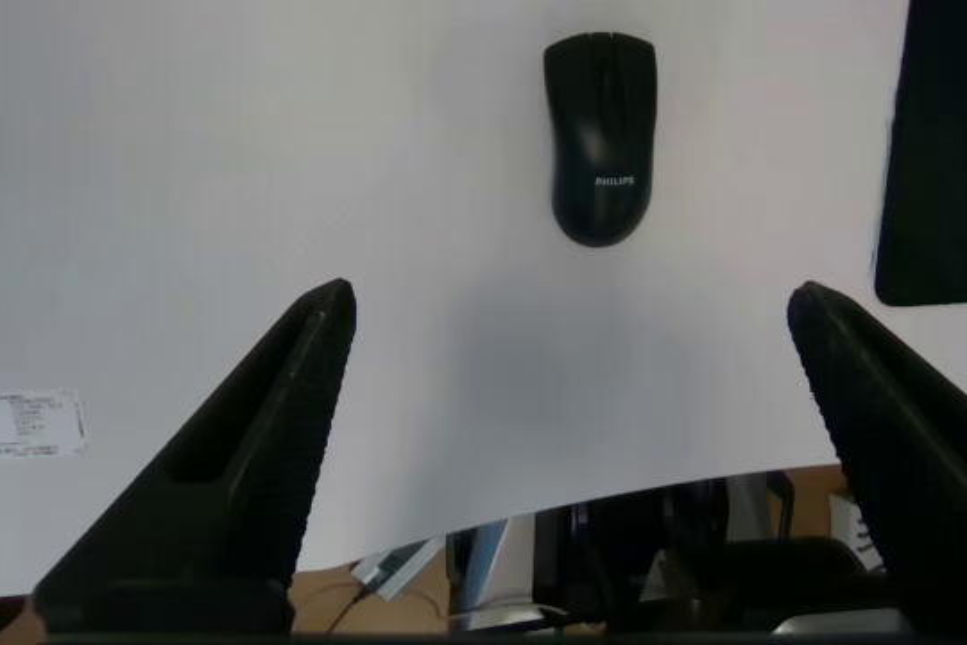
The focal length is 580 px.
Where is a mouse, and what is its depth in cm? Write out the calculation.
Position in the image: (599, 63)
Edges: (554, 139), (652, 139)
Size in the image = 652 - 554 = 98 px
True size: about 5.0 cm
Distance = focal length * true size / size in the image = 580 * 5.0 / 98 = 29.6 cm
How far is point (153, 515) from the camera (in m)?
0.07
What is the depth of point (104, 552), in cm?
6.5
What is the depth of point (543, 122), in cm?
31.8
